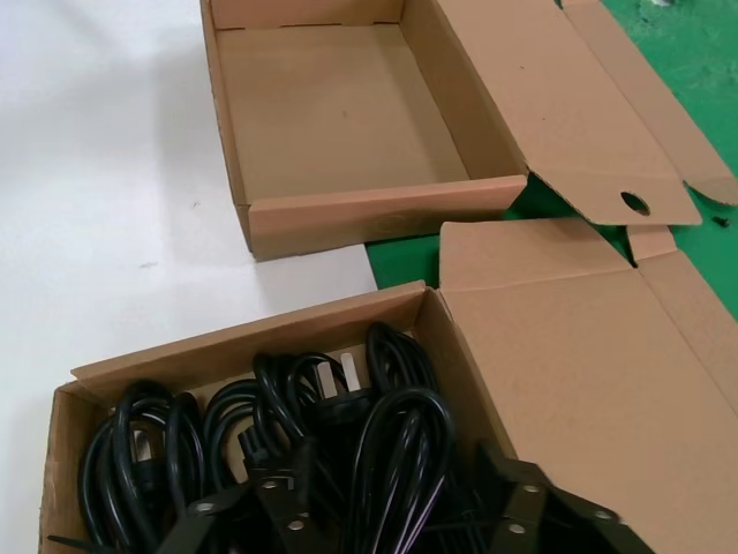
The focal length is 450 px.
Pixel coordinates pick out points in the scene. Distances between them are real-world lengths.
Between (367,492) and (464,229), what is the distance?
161mm

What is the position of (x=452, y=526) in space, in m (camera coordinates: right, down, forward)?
(0.035, 0.106, 0.193)

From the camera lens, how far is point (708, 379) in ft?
0.923

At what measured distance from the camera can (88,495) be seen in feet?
0.656

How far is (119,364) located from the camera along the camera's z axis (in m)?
0.210

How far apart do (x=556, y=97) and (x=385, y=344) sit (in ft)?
0.846

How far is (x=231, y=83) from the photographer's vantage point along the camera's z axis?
367mm

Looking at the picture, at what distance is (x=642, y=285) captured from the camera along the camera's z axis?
1.024ft

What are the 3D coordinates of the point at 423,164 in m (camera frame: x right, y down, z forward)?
(0.041, -0.091, 0.355)

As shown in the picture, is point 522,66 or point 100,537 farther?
point 522,66

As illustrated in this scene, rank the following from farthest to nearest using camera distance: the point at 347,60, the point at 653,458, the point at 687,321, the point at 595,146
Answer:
1. the point at 347,60
2. the point at 595,146
3. the point at 687,321
4. the point at 653,458

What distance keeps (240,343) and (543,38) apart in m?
0.385

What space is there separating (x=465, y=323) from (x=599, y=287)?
116mm

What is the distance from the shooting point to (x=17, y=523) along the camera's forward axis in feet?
0.730

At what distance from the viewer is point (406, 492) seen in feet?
0.594

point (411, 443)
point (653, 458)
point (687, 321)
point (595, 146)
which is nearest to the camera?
point (411, 443)

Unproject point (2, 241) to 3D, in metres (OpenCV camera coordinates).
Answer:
(-0.240, -0.025, 0.291)

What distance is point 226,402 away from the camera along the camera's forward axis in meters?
0.245

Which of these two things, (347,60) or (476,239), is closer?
(476,239)

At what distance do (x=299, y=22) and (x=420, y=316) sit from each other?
30.6cm

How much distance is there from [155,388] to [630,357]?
268 mm

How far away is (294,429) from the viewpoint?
0.697ft

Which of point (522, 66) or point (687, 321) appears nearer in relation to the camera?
point (687, 321)
